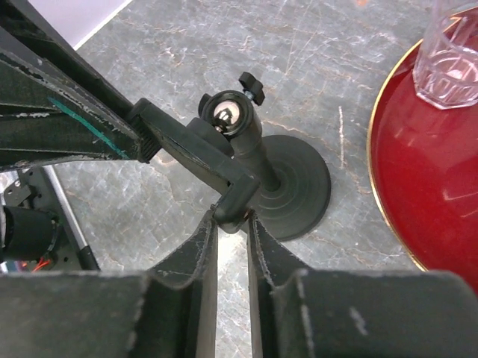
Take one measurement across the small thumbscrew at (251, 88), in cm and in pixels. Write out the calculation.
Physical size ≈ 1.1 cm
Opposite edges: (246, 95), (258, 80)
Size in the image = sqrt((258 - 246)^2 + (95 - 80)^2) = 19 px
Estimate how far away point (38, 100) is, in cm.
11.0
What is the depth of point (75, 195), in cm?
38.3
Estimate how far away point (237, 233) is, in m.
0.309
